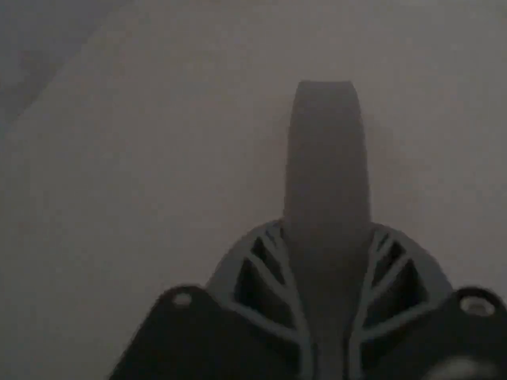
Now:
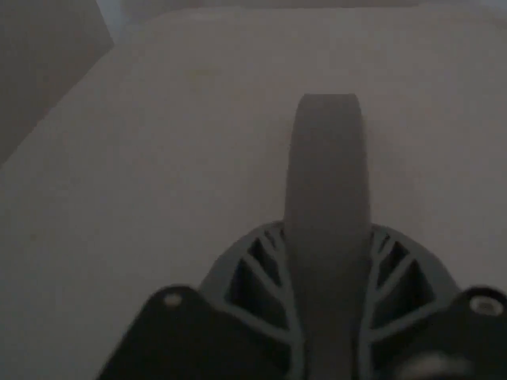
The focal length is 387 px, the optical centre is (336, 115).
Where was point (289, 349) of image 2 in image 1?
on the gripper
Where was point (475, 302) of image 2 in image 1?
on the gripper
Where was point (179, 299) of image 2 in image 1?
on the gripper
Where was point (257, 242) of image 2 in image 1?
on the gripper
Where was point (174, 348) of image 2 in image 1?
on the gripper
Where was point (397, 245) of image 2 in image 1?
on the gripper
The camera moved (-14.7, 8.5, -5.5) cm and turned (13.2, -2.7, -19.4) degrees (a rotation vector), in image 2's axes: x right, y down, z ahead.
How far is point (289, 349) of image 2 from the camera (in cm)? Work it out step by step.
Same point in image 1: it moves with the camera, so can't triangulate
Depth ~ 6.8 cm
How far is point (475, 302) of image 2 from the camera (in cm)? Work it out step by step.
Same point in image 1: it moves with the camera, so can't triangulate
Depth ~ 7.6 cm
